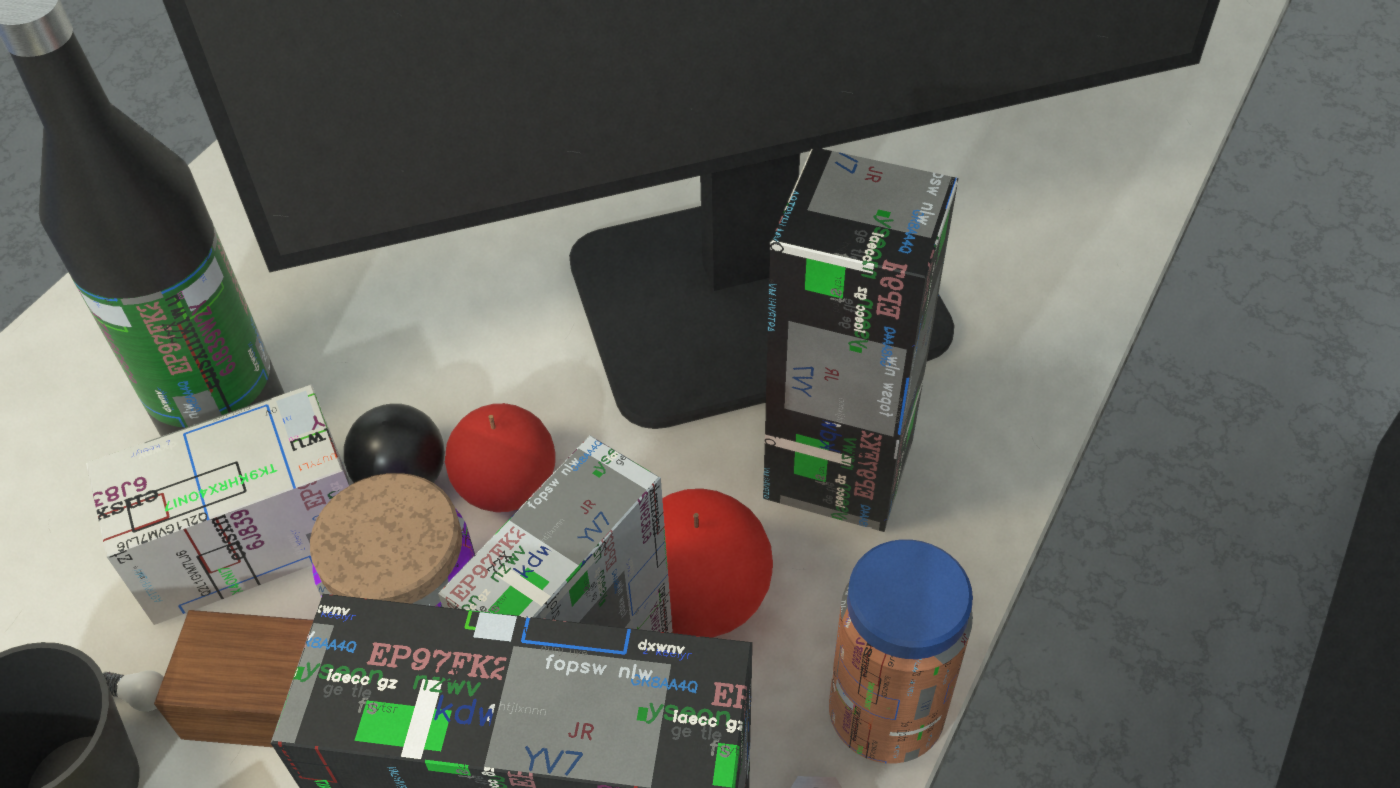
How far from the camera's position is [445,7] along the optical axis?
0.649 meters

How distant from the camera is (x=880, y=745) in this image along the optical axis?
0.669 metres

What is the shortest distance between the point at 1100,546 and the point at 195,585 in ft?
3.516

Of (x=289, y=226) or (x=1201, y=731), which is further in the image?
(x=1201, y=731)

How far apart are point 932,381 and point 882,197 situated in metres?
0.227

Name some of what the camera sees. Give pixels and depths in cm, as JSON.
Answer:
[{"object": "bulb", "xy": [136, 688], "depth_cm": 70.2}, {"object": "box", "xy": [217, 503], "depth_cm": 70.8}]

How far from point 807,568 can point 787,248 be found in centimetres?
21.6

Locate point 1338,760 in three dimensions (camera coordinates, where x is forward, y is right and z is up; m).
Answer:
(1.127, 0.528, -0.303)

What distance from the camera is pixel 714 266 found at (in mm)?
860

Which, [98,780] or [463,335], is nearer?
[98,780]

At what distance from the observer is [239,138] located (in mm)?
671

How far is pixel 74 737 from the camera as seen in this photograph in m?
0.702

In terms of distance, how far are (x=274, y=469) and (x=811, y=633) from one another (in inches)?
11.79

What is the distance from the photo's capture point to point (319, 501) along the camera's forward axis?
2.396 feet

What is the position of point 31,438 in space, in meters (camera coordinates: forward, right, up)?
(0.828, -0.407, -0.027)

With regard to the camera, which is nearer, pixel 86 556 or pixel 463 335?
pixel 86 556

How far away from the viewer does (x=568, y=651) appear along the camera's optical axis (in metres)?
0.500

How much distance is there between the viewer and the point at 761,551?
27.66 inches
